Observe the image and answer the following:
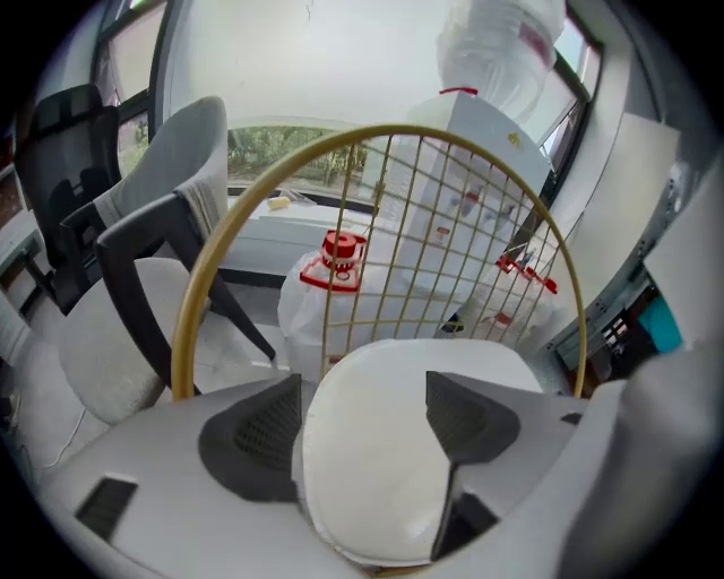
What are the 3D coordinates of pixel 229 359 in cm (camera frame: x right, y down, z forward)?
(-50.9, 26.4, 53.7)

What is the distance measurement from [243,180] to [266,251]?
0.57 m

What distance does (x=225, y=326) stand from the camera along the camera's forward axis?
62.7 cm

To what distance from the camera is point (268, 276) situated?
82.1 cm

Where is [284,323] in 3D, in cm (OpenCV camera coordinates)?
(-17.8, 7.7, 37.4)

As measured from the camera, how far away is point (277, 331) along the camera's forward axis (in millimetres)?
695

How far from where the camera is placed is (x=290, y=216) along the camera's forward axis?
0.65 metres

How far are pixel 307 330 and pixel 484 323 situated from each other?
3.023 ft

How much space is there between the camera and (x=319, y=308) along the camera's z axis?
0.32 metres

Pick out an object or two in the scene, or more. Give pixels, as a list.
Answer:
- cushion (385, 452)

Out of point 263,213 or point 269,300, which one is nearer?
point 263,213

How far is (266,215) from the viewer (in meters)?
0.62

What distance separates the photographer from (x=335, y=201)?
2.821 feet

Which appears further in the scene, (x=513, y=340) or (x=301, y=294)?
(x=513, y=340)

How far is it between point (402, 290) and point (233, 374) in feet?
2.15

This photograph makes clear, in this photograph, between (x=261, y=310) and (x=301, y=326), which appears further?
(x=261, y=310)

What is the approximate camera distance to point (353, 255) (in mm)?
375

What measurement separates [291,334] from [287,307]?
6.2cm
